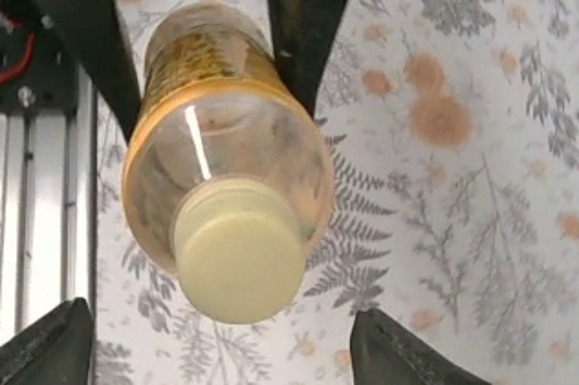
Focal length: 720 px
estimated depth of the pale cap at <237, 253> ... 16 cm
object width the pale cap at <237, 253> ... 3 cm
